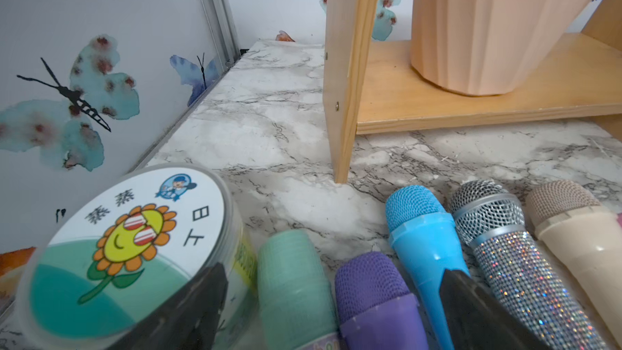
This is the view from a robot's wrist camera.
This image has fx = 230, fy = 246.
Question: Do we move right or left to line up with the sunflower lid located at <130, 240>?
Answer: Left

Question: Give me the range from the camera to the sunflower lid located at <130, 240>. Give it in mm.
Answer: Approximately 105 millimeters

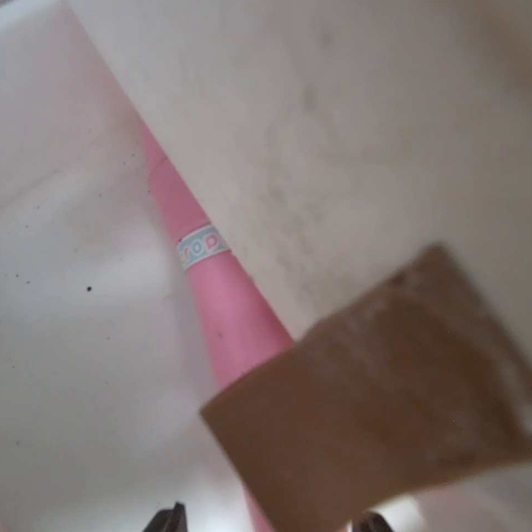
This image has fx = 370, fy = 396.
Question: Do we move right or left to line up with the pink microphone located at <231, 318>?
Answer: Left

Question: Give me the range from the camera to the pink microphone located at <231, 318>. Give it in mm.
Answer: Approximately 129 millimeters

